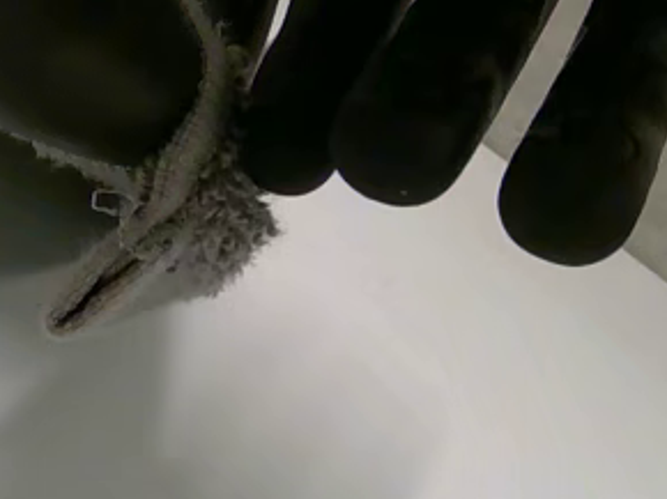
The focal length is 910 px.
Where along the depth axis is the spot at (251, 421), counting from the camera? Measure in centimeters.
25.6 cm.
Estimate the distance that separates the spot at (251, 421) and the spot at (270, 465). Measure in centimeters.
1.6 cm.
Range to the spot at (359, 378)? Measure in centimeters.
31.1 cm.
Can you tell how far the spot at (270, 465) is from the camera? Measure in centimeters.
24.6 cm.
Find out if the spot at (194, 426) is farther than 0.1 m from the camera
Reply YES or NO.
YES.
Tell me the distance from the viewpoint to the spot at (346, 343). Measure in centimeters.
32.4 cm.
